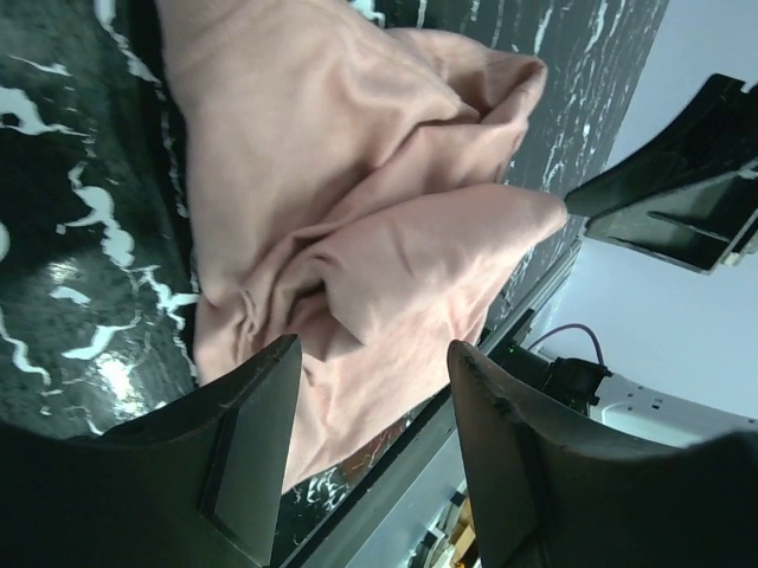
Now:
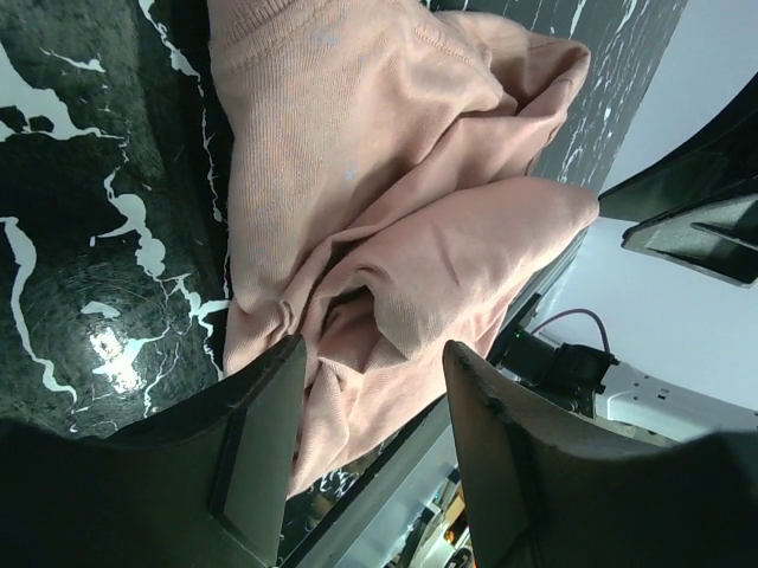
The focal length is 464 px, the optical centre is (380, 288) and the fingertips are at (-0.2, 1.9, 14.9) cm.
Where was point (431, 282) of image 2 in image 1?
[385, 272]
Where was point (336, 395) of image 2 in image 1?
[305, 389]
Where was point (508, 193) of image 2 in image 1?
[472, 196]
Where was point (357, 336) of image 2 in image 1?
[318, 326]
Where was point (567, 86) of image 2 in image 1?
[523, 96]
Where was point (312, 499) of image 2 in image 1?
[299, 510]
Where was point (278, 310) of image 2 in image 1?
[242, 301]
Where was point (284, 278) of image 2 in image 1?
[245, 269]
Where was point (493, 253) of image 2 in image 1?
[450, 249]
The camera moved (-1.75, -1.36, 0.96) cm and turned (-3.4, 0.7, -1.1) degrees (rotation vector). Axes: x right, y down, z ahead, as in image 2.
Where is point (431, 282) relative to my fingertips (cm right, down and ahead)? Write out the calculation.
Same point in image 1: (385, 272)
Lens distortion: small
With the camera's turn undone = (385, 272) rotated by (3.4, -0.7, 1.1) degrees = (380, 244)
Disparity in x = 380 - 431 = -51 px
Pixels from centre = 380 - 380 = 0 px
Depth = (focal length × move right - pixels from centre × move ahead) / disparity = (464 × (-1.75) - 0 × 0.96) / (-51) = (-812 - 0) / (-51) = -812 / (-51) = 15.9 cm
Right of the camera = (x - centre x) × depth / focal length = (431 - 380) × 15.9 / 464 = 1.7 cm
Down from the camera = (y - centre y) × depth / focal length = (282 - 288) × 15.9 / 464 = -0.2 cm
From the fingertips = (right, down, depth) - fingertips = (1.7, -0.2, 15.9) - (-0.2, 1.9, 14.9) = (1.9, -2.1, 1.0) cm
Between the fingers? no
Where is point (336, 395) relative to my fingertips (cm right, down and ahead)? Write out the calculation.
Same point in image 1: (305, 389)
Lens distortion: small
With the camera's turn undone = (305, 389) rotated by (3.4, -0.7, 1.1) degrees = (298, 359)
Disparity in x = 298 - 336 = -38 px
Pixels from centre = 298 - 380 = -82 px
Depth = (focal length × move right - pixels from centre × move ahead) / disparity = (464 × (-1.75) - (-82) × 0.96) / (-38) = (-812 - (-78.72)) / (-38) = -733.28 / (-38) = 19.3 cm
Right of the camera = (x - centre x) × depth / focal length = (336 - 380) × 19.3 / 464 = -1.8 cm
Down from the camera = (y - centre y) × depth / focal length = (395 - 288) × 19.3 / 464 = 4.5 cm
From the fingertips = (right, down, depth) - fingertips = (-1.8, 4.5, 19.3) - (-0.2, 1.9, 14.9) = (-1.6, 2.6, 4.4) cm
Between the fingers? no
